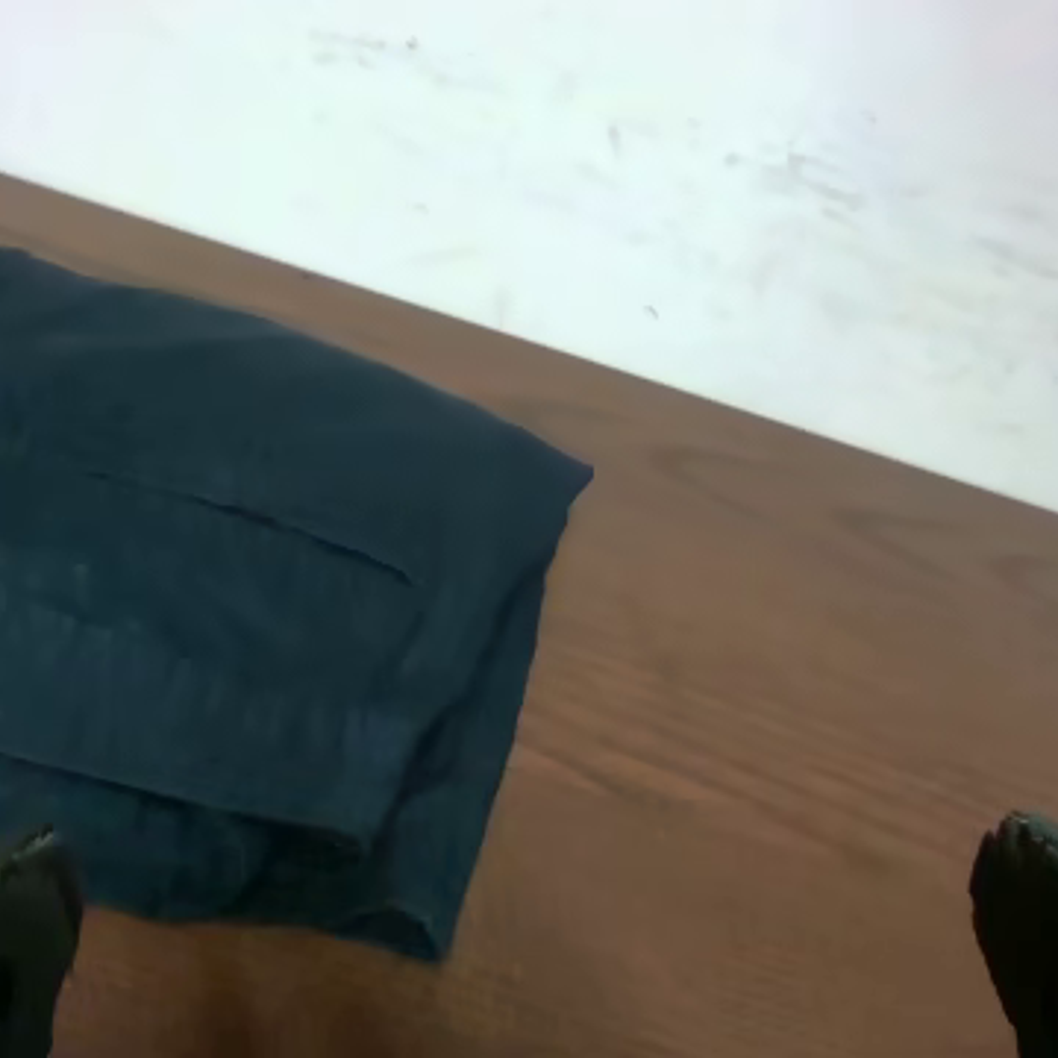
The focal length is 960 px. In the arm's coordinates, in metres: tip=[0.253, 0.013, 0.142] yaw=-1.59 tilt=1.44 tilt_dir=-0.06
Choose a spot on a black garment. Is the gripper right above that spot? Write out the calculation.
Black garment: pixel (69, 559)
Going straight down, the gripper lands: below the image
Error right in the image: about -0.101 m
Error up in the image: about 0.159 m
Image right, in the arm's axes = (cos(yaw), sin(yaw)) = (cos(-1.59), sin(-1.59)) = (-0.019, -1.000)
Image up, in the arm's axes = (-sin(yaw), cos(yaw)) = (1.000, -0.019)
Move = error right * image right + error up * image up = -0.101 * (-0.019, -1.000) + 0.159 * (1.000, -0.019) = (0.161, 0.098) m
New position = tip + move = (0.253, 0.013) + (0.161, 0.098) = (0.414, 0.111) m
Distance to move = sqrt(0.161^2 + 0.098^2) = 0.188 m
Lined up (within 0.02 m)? 0.188 >= 0.02, so no
